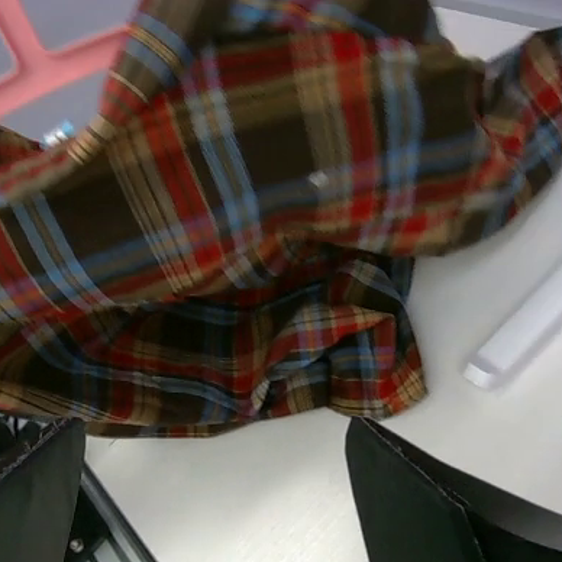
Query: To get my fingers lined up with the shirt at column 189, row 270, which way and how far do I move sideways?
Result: left by 1.6 cm
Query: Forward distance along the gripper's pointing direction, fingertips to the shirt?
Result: approximately 18.7 cm
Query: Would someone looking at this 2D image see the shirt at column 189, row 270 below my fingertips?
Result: no
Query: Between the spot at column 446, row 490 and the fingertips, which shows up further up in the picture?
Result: the fingertips
